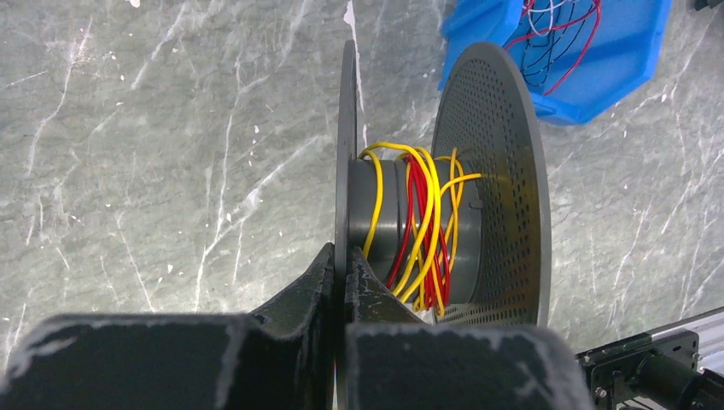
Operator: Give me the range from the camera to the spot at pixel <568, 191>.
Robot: 17.4 in
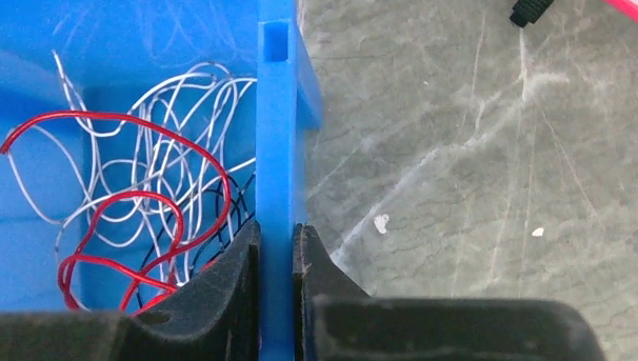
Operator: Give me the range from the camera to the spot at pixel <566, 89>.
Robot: 9.1 in
